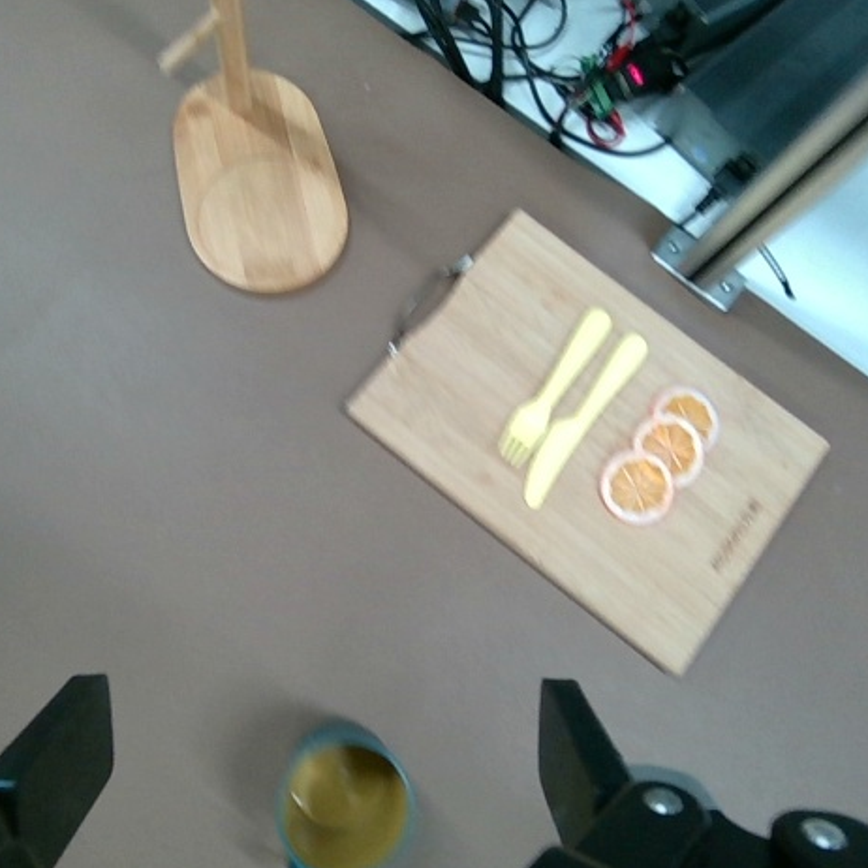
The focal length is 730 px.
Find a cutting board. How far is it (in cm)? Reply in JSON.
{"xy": [662, 581], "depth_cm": 56.5}
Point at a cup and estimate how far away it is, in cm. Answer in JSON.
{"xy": [346, 797], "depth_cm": 52.1}
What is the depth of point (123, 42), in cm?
66.5
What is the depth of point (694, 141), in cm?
66.8
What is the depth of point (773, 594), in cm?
58.1
